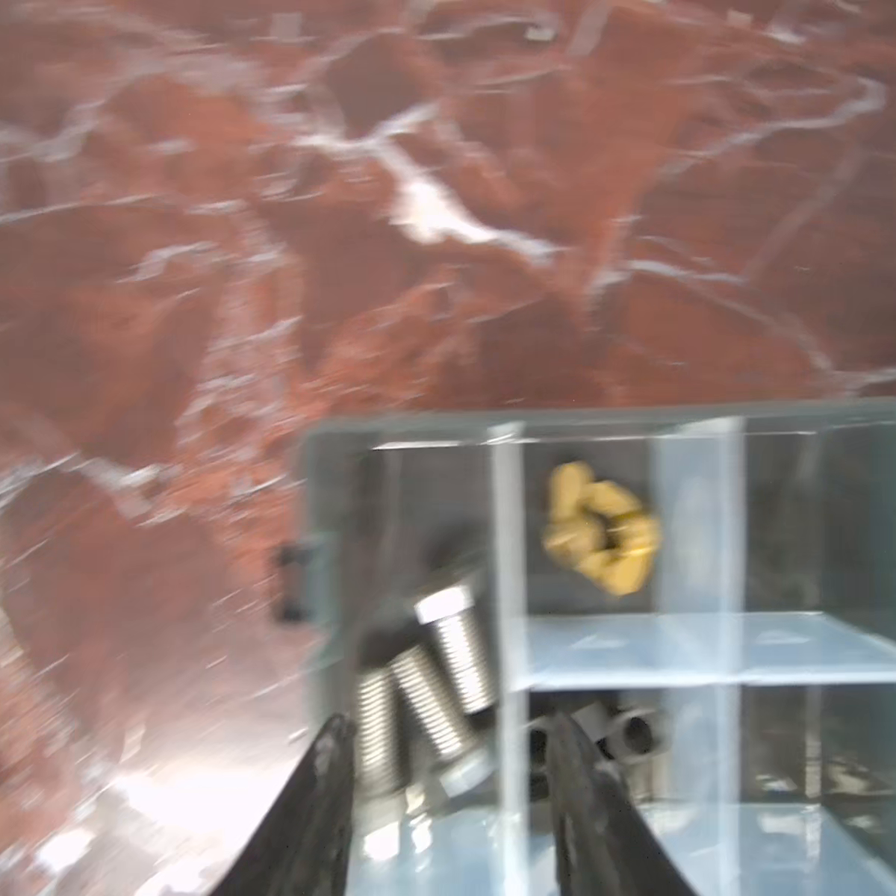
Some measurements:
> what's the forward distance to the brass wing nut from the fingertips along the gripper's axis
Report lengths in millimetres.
99 mm.
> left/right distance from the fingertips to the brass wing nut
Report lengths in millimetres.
57 mm to the right.
